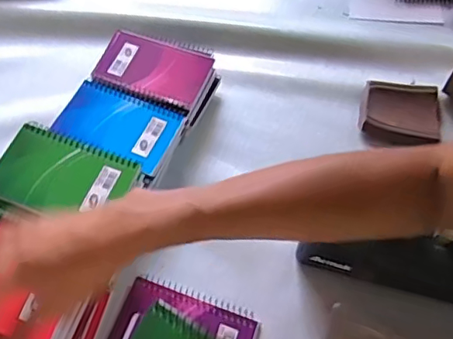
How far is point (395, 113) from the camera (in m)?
0.647
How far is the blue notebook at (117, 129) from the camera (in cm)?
60.0
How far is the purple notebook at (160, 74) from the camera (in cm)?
64.9
